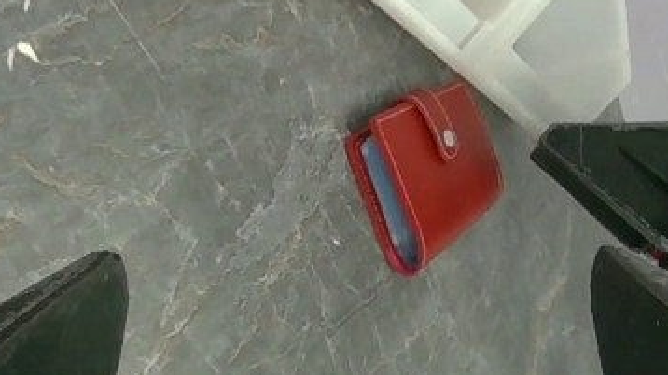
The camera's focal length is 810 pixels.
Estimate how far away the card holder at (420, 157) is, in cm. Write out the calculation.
True span ≈ 7.5 cm
Opposite edges: (401, 100), (452, 240)
Apparent span = √((452 − 401)² + (240 − 100)²) = 149 px
Depth = focal length × true span / apparent span = 810 × 7.5 / 149 = 40.8 cm
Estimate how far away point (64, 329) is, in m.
0.118
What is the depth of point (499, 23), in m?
0.427
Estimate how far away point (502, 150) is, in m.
0.522
